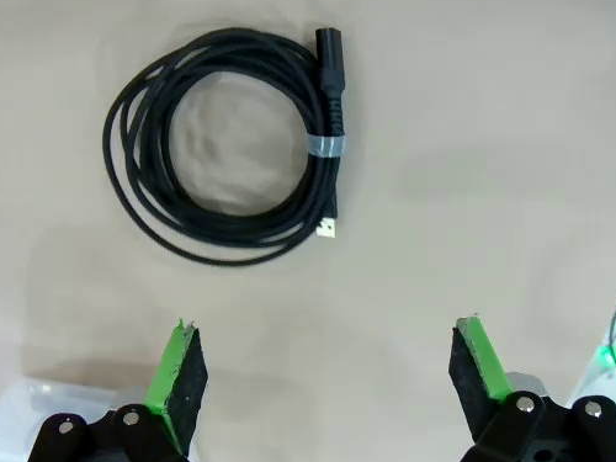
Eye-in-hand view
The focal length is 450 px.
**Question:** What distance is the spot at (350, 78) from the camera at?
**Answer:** 0.233 meters

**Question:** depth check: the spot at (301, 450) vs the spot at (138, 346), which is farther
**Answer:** the spot at (301, 450)

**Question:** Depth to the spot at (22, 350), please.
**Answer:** 0.322 meters

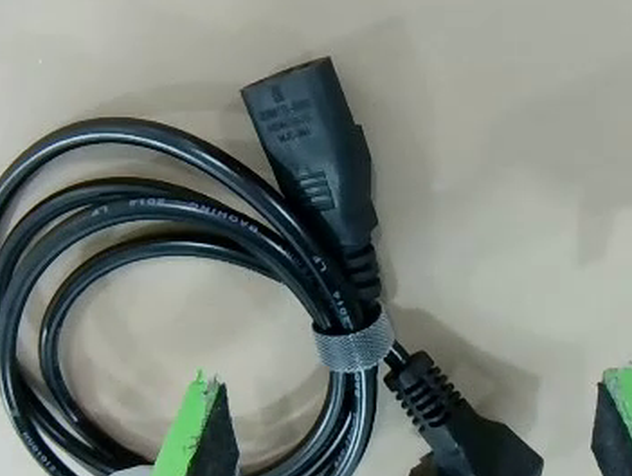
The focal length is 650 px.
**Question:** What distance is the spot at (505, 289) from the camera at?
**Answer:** 0.179 meters

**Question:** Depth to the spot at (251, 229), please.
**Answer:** 0.160 meters

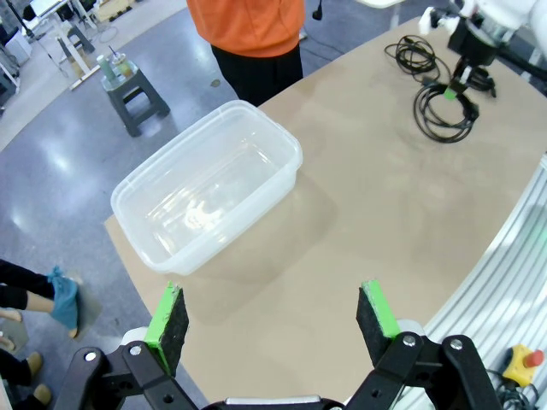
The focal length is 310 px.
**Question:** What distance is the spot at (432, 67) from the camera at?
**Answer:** 0.728 meters

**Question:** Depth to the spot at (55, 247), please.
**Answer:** 1.690 meters

